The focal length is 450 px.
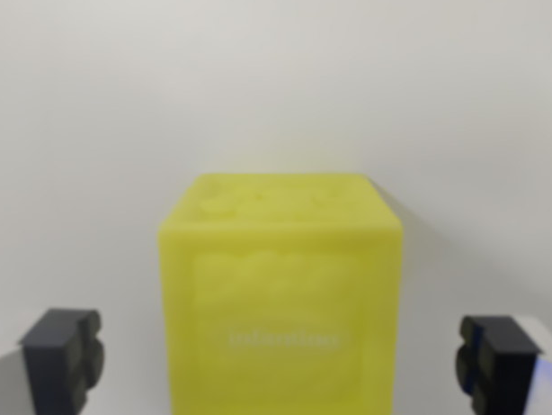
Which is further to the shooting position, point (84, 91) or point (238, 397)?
point (84, 91)

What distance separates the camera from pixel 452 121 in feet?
0.459

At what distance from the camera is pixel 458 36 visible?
0.436ft

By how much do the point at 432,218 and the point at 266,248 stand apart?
0.246 feet

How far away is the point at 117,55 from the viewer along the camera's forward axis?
0.447ft

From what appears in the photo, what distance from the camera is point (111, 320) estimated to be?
0.161 metres

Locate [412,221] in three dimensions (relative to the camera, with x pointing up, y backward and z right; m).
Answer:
(-0.004, -0.149, 0.045)

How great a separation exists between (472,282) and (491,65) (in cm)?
7.0

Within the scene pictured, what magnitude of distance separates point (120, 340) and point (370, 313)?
0.332 feet

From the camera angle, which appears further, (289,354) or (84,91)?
(84,91)

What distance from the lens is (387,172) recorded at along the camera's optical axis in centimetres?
14.5

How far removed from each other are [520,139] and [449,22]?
42 mm

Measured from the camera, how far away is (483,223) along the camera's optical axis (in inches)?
5.85

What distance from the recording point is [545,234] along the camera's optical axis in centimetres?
14.9

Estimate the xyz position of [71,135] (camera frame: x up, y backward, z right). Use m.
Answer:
(0.022, -0.143, -0.063)

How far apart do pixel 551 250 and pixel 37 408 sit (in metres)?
0.153

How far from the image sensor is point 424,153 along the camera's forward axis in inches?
5.62

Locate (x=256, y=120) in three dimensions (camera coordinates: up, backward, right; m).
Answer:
(0.027, -0.141, -0.006)

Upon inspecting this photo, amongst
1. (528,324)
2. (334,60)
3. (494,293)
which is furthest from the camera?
(494,293)

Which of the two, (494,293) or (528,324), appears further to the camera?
(494,293)

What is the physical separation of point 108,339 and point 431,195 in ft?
0.399

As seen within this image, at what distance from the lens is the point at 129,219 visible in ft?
0.493

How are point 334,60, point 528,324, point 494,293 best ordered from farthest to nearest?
point 494,293 → point 334,60 → point 528,324
